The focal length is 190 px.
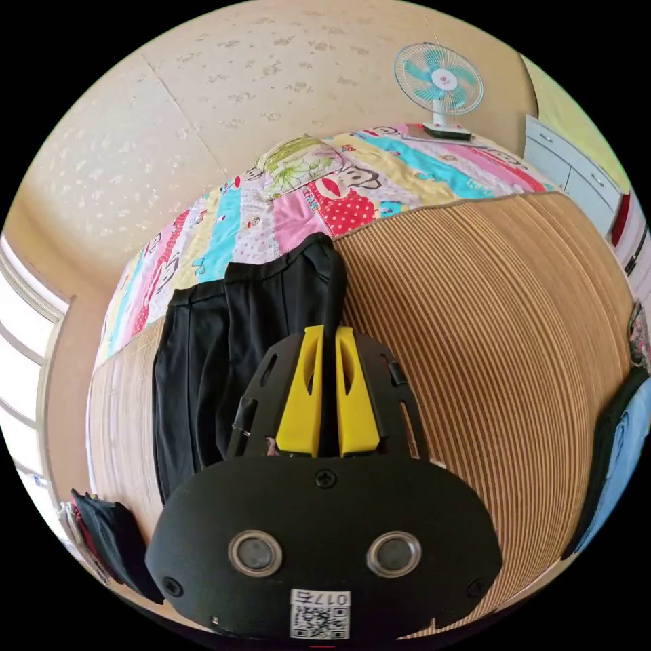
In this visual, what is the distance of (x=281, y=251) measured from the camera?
0.402 m

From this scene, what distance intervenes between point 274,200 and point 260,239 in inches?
8.04

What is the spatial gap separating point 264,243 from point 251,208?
248 millimetres

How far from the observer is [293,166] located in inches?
20.36

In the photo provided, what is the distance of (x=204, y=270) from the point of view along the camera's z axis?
0.472 metres

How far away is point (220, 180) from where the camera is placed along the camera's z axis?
30.09 inches

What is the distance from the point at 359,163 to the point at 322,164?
4.93 inches

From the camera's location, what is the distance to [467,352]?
22.7 centimetres

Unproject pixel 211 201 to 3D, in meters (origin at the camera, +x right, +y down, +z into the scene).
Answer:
(-0.567, -0.660, 0.712)

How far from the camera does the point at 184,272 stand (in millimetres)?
514

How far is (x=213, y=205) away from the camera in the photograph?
68.0 centimetres

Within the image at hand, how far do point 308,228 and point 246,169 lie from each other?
81.1cm

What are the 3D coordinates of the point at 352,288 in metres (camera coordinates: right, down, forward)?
(0.046, -0.077, 0.313)

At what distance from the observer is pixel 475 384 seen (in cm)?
20.9

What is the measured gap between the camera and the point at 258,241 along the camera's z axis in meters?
0.446

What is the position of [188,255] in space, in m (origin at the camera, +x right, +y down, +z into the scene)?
(-0.501, -0.289, 0.556)
